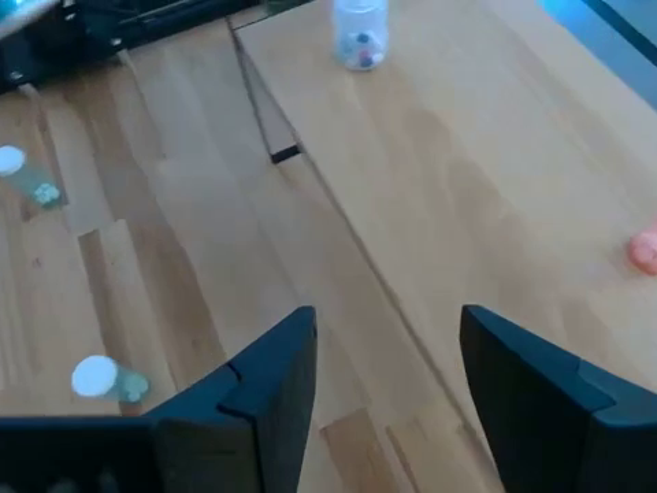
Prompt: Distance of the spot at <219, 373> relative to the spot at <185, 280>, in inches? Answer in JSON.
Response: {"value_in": 13.3}

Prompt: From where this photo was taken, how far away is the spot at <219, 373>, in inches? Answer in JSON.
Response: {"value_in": 2.8}

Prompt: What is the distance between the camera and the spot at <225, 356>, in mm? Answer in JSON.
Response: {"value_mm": 361}

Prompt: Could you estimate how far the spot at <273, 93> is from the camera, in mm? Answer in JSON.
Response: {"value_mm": 279}

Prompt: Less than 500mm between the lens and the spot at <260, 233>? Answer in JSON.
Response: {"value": true}

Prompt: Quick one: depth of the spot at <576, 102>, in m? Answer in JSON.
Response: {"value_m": 0.262}

